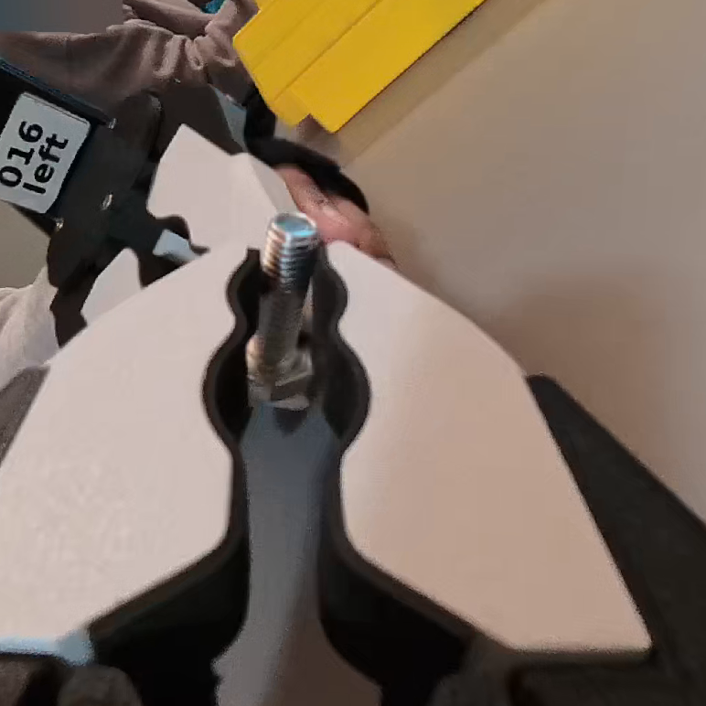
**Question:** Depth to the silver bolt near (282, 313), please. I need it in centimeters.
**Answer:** ~13.5 centimetres

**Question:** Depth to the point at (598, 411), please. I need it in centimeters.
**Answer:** ~20.4 centimetres

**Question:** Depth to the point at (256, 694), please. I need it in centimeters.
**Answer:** ~22.2 centimetres

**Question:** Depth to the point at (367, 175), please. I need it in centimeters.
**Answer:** ~44.0 centimetres

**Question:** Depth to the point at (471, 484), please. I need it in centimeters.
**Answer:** ~8.3 centimetres

